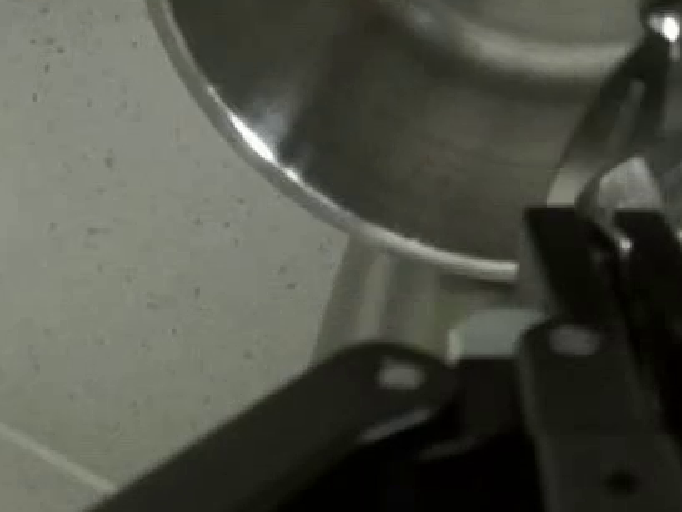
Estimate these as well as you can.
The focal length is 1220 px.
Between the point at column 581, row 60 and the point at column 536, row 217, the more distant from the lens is the point at column 581, row 60.
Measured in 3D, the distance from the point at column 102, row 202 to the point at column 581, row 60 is 229 mm.
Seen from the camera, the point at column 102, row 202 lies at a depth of 496 mm.
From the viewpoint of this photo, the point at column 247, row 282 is 497 mm away.
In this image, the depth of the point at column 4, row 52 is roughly 464 mm.
